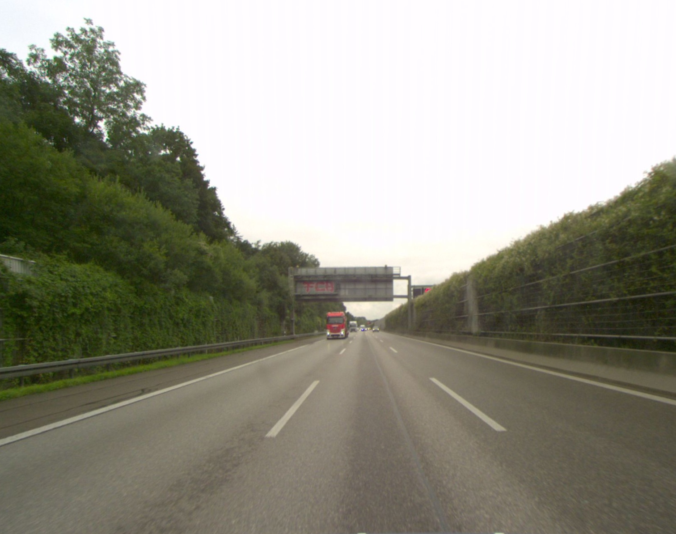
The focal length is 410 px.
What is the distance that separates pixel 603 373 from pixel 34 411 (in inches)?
532

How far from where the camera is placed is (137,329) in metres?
20.9

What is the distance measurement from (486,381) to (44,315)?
14.7 m

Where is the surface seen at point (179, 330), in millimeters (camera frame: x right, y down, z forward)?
(-9724, 4028, 25433)

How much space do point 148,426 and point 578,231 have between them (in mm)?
12407

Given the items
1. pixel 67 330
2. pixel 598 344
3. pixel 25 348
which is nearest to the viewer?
pixel 598 344

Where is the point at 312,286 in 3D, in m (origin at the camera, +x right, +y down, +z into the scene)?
(-3.51, 3.13, 59.68)

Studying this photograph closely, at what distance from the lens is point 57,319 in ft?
49.6

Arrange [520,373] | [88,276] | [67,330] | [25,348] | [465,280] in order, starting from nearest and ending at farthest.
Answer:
[520,373]
[25,348]
[67,330]
[88,276]
[465,280]

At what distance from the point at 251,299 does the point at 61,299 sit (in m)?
28.0

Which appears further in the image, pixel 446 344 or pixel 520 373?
pixel 446 344

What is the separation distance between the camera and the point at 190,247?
27157mm

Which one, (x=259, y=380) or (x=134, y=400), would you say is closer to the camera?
(x=134, y=400)

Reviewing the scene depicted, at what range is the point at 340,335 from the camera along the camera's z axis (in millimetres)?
53971

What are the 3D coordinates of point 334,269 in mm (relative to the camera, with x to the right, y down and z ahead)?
(-293, 563, 60210)

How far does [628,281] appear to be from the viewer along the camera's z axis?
9.97m

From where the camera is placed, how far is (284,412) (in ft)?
25.7

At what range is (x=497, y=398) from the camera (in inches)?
328

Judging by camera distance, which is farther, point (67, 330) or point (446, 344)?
point (446, 344)

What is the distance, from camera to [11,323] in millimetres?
13772

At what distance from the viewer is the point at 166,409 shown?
8660mm

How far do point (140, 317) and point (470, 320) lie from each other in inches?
772

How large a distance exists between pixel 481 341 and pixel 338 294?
39795mm
